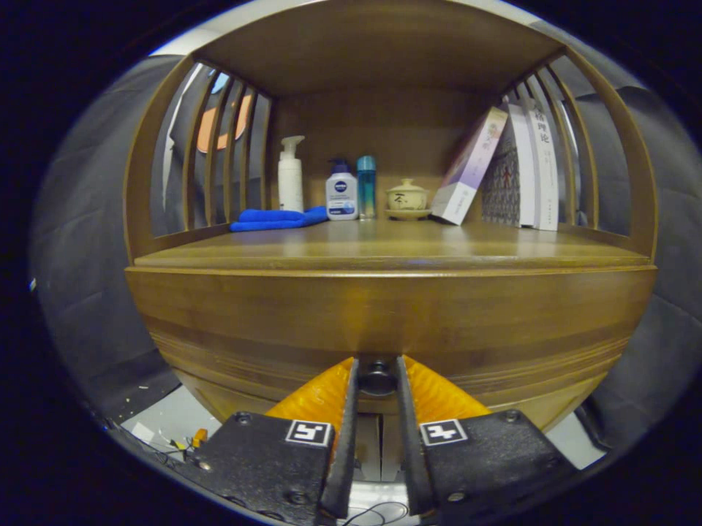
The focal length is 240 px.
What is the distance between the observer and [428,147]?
40.5 cm

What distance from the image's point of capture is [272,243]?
0.653 ft

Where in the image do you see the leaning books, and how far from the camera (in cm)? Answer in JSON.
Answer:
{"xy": [470, 176], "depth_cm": 27.6}

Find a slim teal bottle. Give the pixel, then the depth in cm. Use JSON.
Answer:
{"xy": [365, 187], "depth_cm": 42.7}

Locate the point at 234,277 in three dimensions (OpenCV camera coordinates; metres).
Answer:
(-0.072, 0.010, 0.131)

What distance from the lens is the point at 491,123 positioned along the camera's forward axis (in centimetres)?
23.9

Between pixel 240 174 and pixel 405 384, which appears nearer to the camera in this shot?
pixel 405 384

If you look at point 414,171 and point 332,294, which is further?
point 414,171

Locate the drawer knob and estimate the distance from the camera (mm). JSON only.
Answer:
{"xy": [379, 378], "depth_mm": 109}

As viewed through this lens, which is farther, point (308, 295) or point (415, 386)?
point (308, 295)

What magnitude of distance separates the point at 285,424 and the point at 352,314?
0.075 m

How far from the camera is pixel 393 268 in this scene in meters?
0.120

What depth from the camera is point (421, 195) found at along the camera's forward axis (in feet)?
1.237

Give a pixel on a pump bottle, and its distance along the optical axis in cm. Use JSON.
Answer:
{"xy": [291, 176], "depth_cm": 39.5}

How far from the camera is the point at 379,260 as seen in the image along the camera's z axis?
122 millimetres

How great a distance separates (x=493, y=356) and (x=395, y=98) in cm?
53.9

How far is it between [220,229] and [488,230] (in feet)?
1.253

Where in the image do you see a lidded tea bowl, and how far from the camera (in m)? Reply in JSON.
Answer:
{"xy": [408, 199], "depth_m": 0.377}

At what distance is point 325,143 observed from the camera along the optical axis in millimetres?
436

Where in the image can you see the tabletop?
[386, 249]

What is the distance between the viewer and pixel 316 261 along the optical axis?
129 millimetres

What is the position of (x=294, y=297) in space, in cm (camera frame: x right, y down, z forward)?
(-3.2, 2.2, 12.7)

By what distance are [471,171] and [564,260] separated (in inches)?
9.12
